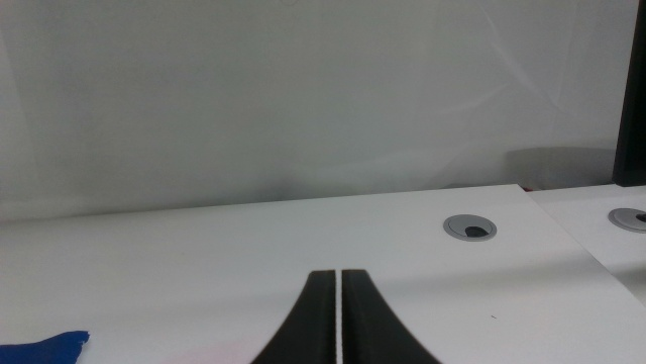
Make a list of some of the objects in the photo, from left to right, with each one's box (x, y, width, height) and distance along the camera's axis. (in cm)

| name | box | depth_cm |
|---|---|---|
| gray cable grommet | [443, 214, 54, 28] | 51.7 |
| gray cable grommet | [608, 208, 38, 26] | 54.4 |
| black monitor | [613, 0, 33, 186] | 42.4 |

